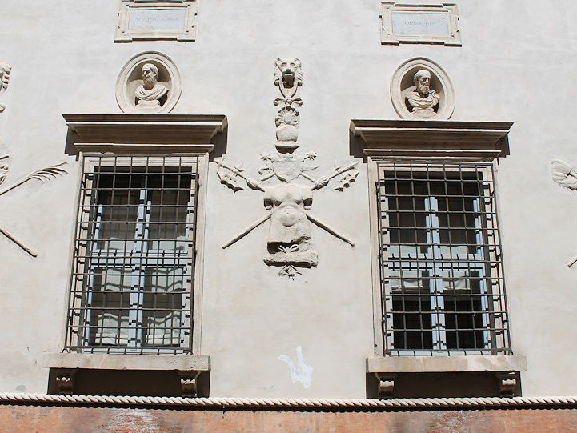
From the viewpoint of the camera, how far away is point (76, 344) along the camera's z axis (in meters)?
6.12

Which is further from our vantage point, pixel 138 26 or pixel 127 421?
pixel 138 26

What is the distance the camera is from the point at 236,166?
21.3ft

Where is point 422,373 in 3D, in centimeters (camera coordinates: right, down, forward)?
(123, 144, 589)

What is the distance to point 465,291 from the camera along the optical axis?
640cm

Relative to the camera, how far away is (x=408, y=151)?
6540 millimetres

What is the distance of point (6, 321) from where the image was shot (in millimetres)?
6172

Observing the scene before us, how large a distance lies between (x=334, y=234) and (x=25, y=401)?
326 centimetres

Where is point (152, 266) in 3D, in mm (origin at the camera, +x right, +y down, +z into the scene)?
(-1329, 485, 6281)

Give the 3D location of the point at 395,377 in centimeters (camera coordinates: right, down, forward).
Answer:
(97, 146, 582)

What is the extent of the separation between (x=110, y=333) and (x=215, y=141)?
2184mm

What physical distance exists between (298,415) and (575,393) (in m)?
2.63

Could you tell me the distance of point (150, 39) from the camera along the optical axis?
273 inches

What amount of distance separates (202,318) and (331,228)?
60.0 inches

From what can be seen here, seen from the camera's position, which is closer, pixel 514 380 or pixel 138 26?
pixel 514 380

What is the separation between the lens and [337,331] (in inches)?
239

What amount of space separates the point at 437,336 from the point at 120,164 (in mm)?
3609

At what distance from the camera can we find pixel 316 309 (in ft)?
20.1

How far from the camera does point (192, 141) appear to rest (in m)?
6.53

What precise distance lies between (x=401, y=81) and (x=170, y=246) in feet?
9.71
